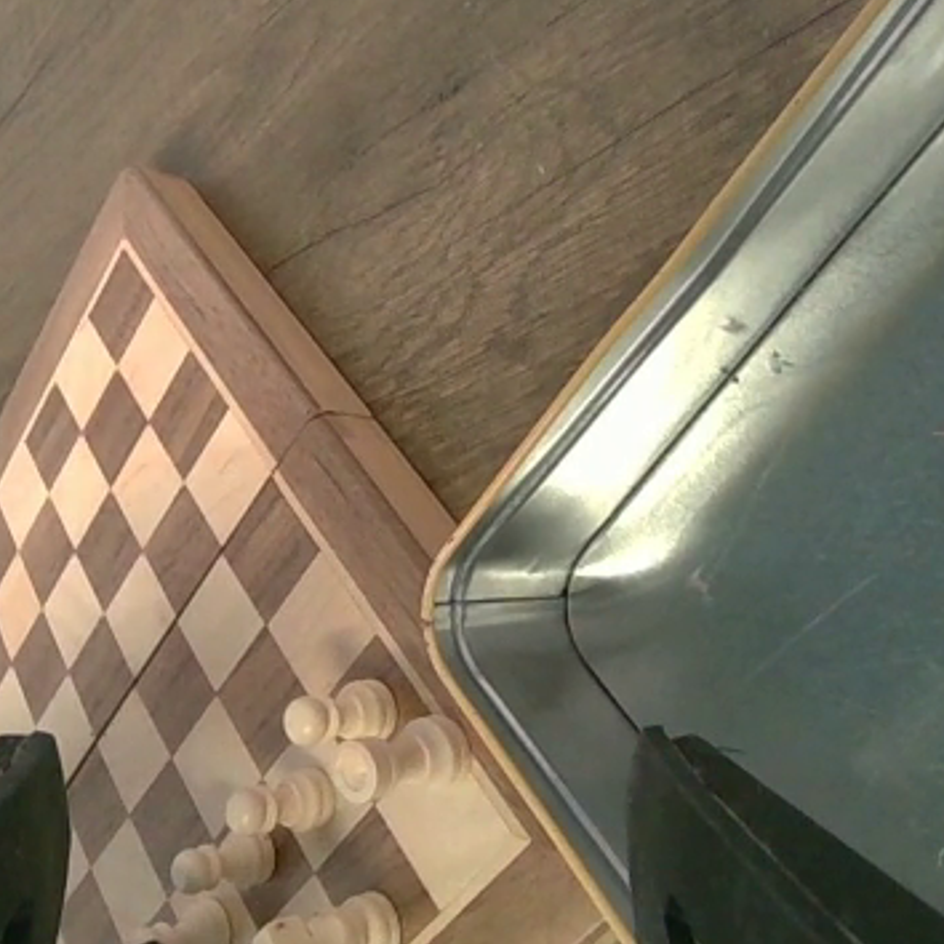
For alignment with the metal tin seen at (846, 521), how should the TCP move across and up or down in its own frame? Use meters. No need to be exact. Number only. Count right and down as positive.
0.10, 0.04

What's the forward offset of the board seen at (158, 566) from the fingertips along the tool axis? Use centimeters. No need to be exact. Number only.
21

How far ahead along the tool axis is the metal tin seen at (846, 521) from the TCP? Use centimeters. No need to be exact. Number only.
11

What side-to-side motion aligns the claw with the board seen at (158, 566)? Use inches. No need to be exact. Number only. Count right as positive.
-2

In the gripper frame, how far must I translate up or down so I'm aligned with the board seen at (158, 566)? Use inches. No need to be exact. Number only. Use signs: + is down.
4

